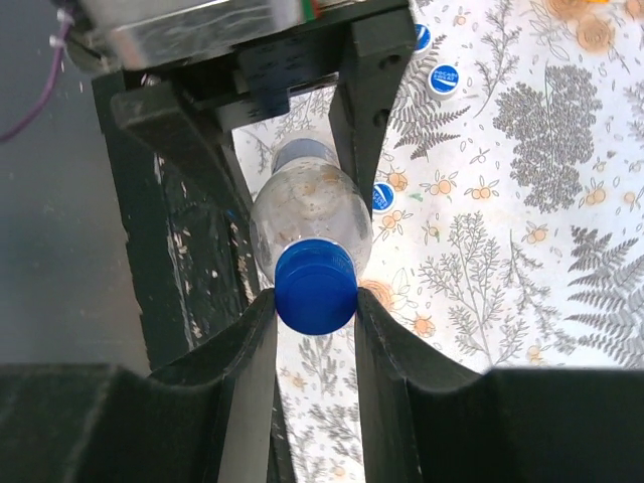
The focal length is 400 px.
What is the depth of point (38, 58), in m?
0.45
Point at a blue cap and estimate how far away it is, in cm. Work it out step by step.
Location: (316, 284)
Edges: (316, 238), (316, 334)
Size in the image = 334 - 238 = 96 px
Physical size ~ 3.5 cm
Depth = focal length * physical size / size in the image = 400 * 3.5 / 96 = 14.6 cm
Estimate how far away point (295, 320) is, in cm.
14.0
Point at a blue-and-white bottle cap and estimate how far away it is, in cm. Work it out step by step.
Location: (444, 75)
Edges: (443, 64), (443, 100)
Size in the image = 100 - 64 = 36 px
Physical size ~ 3.1 cm
Depth = focal length * physical size / size in the image = 400 * 3.1 / 36 = 34.4 cm
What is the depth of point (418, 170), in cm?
37.4
